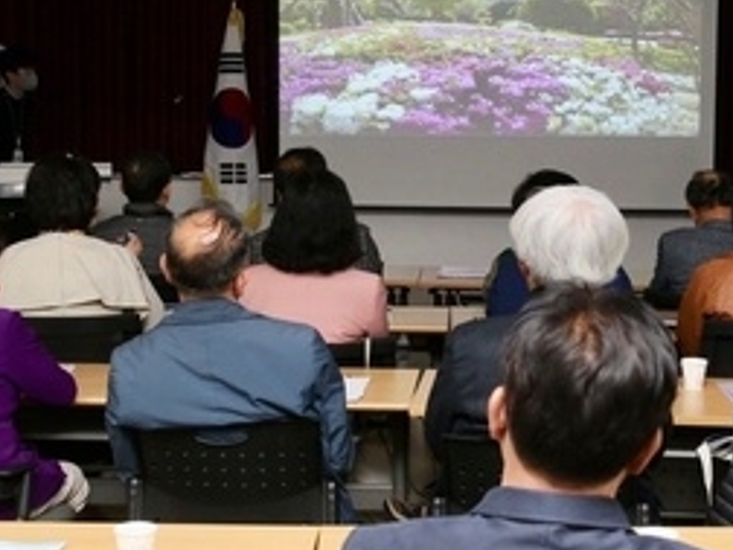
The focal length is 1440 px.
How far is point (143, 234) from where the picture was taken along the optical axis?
581 cm

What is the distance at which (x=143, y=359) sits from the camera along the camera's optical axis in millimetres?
3298

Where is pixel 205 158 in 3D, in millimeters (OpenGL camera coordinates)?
(-1094, 792, -9808)

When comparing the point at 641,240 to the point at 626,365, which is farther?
the point at 641,240

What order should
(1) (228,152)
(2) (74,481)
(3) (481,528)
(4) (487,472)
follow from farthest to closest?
(1) (228,152), (2) (74,481), (4) (487,472), (3) (481,528)

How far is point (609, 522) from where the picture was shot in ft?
5.39

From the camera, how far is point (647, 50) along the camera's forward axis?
940 centimetres

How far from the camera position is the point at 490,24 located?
370 inches

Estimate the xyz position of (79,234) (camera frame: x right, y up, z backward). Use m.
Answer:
(-0.95, 0.14, -4.81)

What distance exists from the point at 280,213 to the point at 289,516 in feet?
4.00

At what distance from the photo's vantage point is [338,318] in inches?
170

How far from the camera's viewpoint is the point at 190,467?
10.9ft

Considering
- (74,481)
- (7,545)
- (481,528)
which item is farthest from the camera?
(74,481)

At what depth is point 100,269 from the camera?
473cm

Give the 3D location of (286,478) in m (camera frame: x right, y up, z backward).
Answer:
(-0.18, -0.47, -3.33)

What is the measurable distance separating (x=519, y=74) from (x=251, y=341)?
650 cm

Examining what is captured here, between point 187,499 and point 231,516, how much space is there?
11 cm

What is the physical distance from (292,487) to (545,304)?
1.66 meters

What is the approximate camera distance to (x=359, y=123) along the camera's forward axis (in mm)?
9602

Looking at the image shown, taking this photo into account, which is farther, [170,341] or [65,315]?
[65,315]

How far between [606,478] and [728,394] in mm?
2130

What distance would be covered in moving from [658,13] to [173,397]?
682 cm

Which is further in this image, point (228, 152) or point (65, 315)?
point (228, 152)
